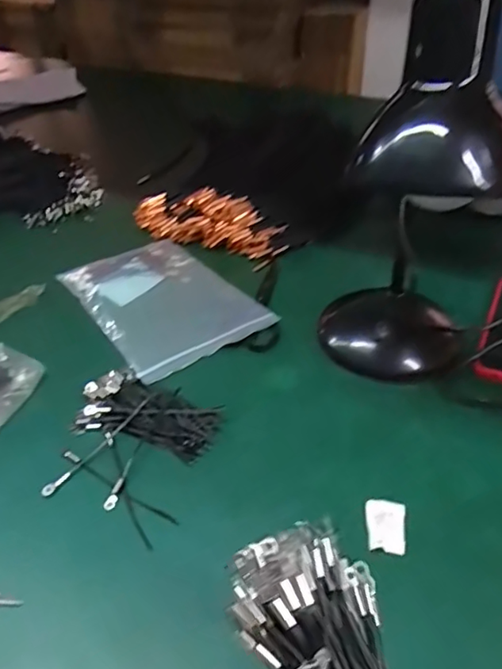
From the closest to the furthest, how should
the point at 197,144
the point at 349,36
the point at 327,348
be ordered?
the point at 327,348 → the point at 197,144 → the point at 349,36

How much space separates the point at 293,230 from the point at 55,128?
782 millimetres

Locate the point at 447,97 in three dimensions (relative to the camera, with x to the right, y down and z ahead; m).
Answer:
(0.115, -0.139, 0.337)

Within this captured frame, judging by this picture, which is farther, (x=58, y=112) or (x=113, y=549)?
(x=58, y=112)

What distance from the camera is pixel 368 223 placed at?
0.689m

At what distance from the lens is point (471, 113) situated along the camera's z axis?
0.342m

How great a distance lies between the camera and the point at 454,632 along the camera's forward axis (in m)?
0.395

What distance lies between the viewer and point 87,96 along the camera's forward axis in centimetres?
125.4

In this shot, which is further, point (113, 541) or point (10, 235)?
point (10, 235)

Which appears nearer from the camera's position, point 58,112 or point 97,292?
point 97,292

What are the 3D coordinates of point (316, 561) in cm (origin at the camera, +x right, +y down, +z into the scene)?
(3.0, 10.5, 26.0)

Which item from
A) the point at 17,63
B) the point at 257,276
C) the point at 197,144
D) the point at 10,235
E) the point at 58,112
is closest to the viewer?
the point at 257,276

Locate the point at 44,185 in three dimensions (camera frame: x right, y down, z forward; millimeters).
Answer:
(-310, -223, 813)

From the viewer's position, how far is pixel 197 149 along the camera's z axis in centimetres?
94.3

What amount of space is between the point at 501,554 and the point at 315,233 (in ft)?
1.358

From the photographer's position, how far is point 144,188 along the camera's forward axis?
870 millimetres

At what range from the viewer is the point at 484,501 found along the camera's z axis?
1.407 feet

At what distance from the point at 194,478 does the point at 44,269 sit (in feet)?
1.403

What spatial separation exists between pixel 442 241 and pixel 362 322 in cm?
22.9

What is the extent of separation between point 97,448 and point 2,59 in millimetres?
1427

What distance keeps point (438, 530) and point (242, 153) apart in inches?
25.92

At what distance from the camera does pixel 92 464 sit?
453 millimetres

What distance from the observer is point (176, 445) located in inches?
18.34
